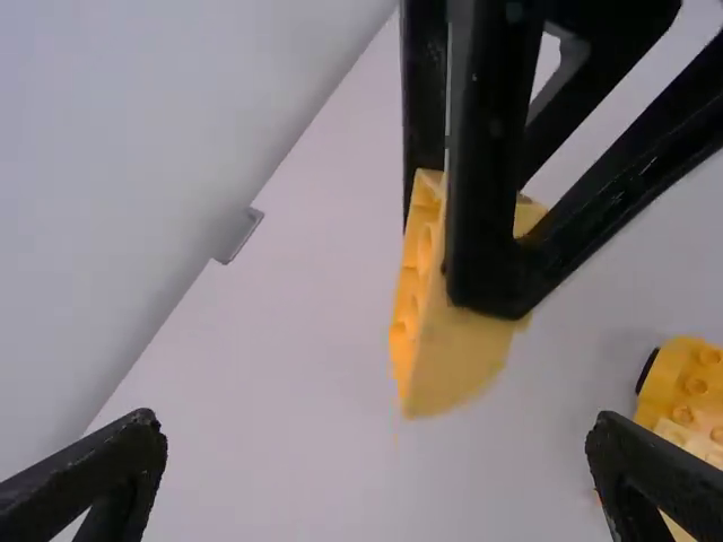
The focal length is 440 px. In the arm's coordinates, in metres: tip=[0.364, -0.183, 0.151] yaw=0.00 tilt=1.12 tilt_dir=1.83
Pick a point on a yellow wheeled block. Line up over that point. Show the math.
Yellow wheeled block: at (684, 391)
Going straight down, the gripper lands at: (540, 516)
Offset right in the image: about 0.081 m
Offset up in the image: about 0.047 m
Image right, in the arm's axes = (cos(yaw), sin(yaw)) = (cos(0.00), sin(0.00)) = (1.000, 0.000)
Image up, in the arm's axes = (-sin(yaw), cos(yaw)) = (0.000, 1.000)
Move = offset right * image right + offset up * image up = 0.081 * (1.000, 0.000) + 0.047 * (0.000, 1.000) = (0.081, 0.047) m
New position = tip + move = (0.364, -0.183) + (0.081, 0.047) = (0.445, -0.136) m
Length of the move = sqrt(0.081^2 + 0.047^2) = 0.094 m
Lined up before the move (within 0.02 m)? 0.094 >= 0.02, so no
